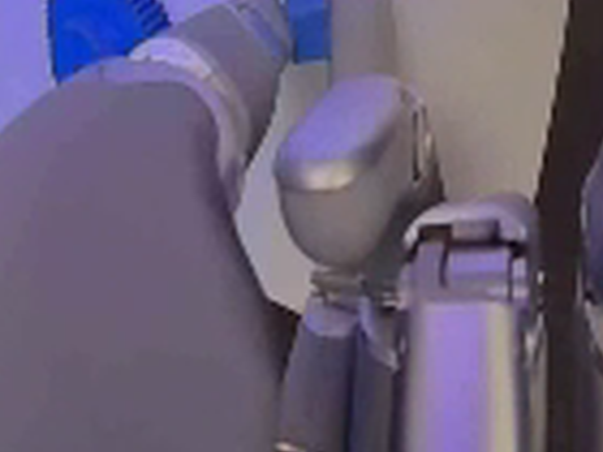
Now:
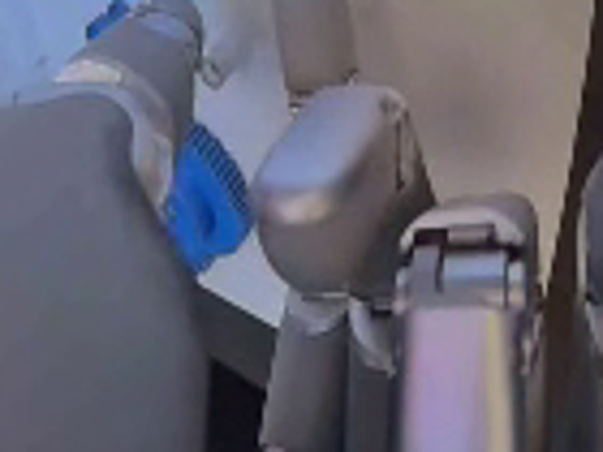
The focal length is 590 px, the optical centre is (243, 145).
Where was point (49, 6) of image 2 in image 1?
out of view
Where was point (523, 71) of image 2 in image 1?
out of view
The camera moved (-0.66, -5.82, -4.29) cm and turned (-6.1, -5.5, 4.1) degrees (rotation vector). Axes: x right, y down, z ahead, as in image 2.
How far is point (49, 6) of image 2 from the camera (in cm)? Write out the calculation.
Same point in image 1: out of view, so can't triangulate
Depth by eye ≈ 25.1 cm
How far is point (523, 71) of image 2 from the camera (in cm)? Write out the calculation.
Same point in image 1: out of view, so can't triangulate
Depth by eye ≈ 13.3 cm
